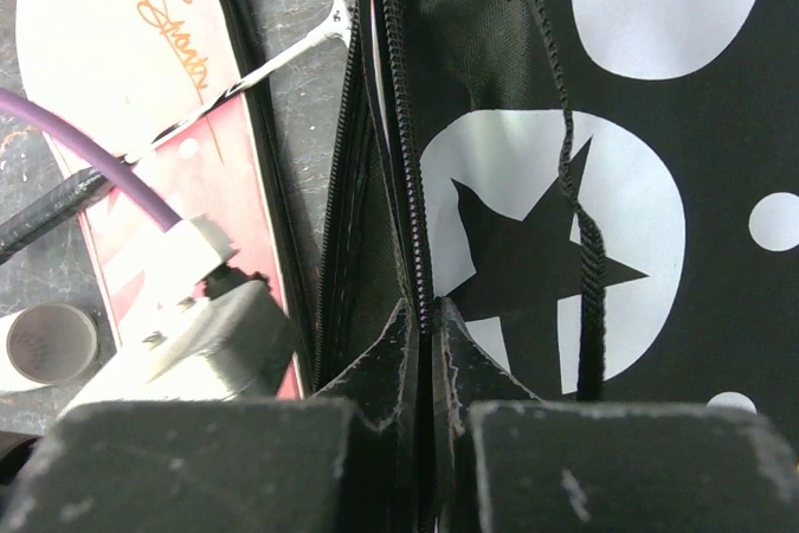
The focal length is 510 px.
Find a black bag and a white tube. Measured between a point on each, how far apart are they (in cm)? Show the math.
Black bag: pixel (740, 83), depth ≈ 19.9 cm
White tube: pixel (26, 352), depth ≈ 38.9 cm
Gap in the image plane ≈ 45.5 cm
Depth gap = 38.9 - 19.9 = 19.0 cm
Distance = √(gap in the image plane² + depth gap²) = √(45.5² + 19.0²) = 49.3 cm
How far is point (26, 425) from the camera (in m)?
0.479
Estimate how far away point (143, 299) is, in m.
0.384
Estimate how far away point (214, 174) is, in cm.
36.2
